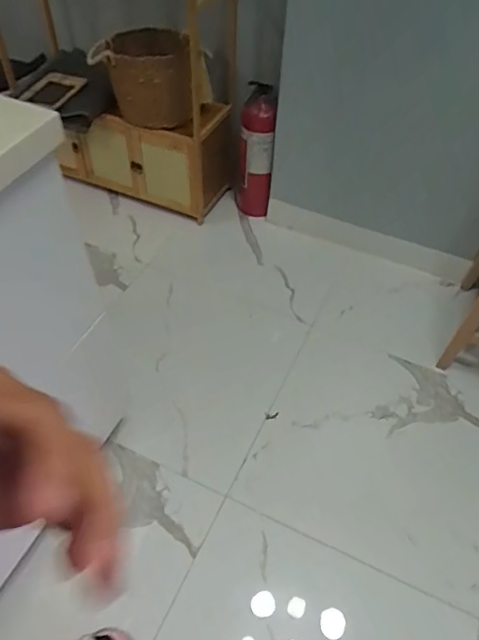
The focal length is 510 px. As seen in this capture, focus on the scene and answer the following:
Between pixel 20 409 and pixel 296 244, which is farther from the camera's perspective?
pixel 296 244

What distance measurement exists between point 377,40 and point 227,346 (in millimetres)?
967

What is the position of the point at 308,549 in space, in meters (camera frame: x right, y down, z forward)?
(0.159, 0.524, 1.161)

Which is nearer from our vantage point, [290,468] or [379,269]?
[290,468]

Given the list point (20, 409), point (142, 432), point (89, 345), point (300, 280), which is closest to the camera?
point (20, 409)

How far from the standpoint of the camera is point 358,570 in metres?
1.14

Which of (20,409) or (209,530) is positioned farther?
(209,530)

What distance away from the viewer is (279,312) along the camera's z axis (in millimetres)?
1583

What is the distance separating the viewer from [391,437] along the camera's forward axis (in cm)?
130.8

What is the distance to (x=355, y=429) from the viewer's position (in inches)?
51.63

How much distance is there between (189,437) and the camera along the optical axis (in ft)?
4.34

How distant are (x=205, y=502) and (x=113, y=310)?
638mm

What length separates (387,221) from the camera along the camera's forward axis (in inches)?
70.80

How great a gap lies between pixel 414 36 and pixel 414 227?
602mm

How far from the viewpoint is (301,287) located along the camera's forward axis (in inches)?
63.85

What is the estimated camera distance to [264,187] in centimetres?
168.5

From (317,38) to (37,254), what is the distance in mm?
904

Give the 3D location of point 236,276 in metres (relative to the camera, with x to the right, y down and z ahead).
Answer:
(-0.009, -0.140, 1.636)

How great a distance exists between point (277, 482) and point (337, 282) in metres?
0.68

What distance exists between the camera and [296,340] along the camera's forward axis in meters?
1.53

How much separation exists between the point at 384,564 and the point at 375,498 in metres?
0.14

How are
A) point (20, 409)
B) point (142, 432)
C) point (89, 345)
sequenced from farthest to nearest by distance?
point (89, 345), point (142, 432), point (20, 409)

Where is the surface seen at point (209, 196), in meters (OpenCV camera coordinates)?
(-0.104, -0.432, 1.775)
